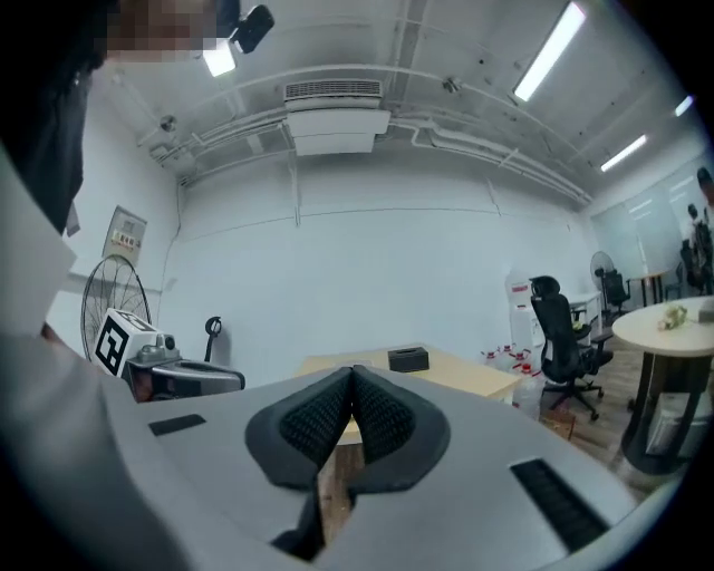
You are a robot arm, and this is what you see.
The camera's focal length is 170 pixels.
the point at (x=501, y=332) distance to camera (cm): 151
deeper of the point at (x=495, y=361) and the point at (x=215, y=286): point at (x=215, y=286)
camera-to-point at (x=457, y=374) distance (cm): 66
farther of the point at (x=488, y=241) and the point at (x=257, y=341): point at (x=488, y=241)
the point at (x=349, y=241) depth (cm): 161
